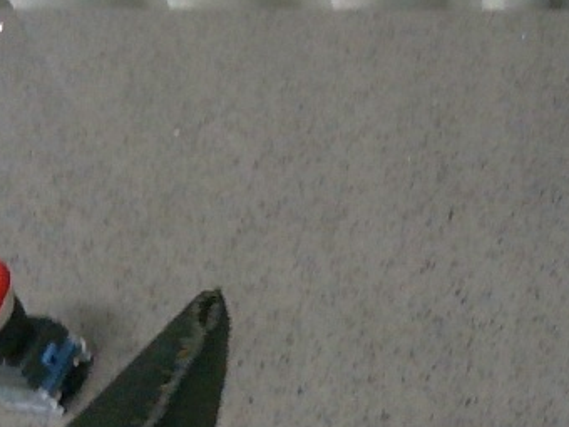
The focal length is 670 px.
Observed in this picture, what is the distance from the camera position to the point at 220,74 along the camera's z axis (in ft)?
1.540

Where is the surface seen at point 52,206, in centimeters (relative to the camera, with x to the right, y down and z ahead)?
(-13.8, -0.5, 41.5)

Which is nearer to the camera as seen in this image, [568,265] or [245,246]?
[568,265]

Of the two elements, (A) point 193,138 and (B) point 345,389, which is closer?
(B) point 345,389

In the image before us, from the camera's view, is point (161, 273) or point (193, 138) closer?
point (161, 273)

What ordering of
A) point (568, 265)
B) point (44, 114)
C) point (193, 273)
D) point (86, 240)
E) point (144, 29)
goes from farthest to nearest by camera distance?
point (144, 29) → point (44, 114) → point (86, 240) → point (193, 273) → point (568, 265)

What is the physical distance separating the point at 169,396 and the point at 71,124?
1.377 feet

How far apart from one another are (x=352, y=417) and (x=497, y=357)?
0.220 feet

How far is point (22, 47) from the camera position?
551 millimetres

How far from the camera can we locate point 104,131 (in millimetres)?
455

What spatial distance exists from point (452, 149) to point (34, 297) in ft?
0.787

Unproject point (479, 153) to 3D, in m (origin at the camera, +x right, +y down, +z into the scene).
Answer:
(0.109, -0.034, 0.364)

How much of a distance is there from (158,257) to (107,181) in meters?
0.077

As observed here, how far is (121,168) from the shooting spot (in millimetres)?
426

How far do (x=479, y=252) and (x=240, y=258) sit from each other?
0.123 meters

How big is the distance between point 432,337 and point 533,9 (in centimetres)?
26.7

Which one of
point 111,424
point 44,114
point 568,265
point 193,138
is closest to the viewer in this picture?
point 111,424

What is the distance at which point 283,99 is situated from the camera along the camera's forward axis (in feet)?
1.427

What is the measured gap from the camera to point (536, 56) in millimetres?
409

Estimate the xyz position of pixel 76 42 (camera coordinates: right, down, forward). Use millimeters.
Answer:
(-167, -138, 542)

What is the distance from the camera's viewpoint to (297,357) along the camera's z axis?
0.309 m

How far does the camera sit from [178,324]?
3.58 inches

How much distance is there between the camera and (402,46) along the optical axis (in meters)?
0.446
